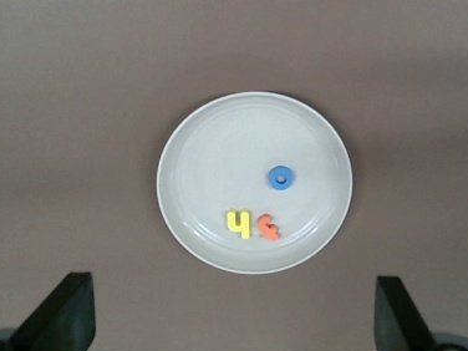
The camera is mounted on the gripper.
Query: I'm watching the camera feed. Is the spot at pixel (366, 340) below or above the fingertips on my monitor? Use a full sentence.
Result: In the shot, the spot at pixel (366, 340) is below the fingertips.
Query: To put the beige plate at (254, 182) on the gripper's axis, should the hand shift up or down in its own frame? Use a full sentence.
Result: In the tool frame, pointing straight at the beige plate at (254, 182) requires the gripper to move down.
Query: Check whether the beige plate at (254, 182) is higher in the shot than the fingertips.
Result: Yes.
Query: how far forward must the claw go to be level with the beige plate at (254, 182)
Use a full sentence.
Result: The approach depth from the fingertips to the beige plate at (254, 182) is about 13.5 inches.
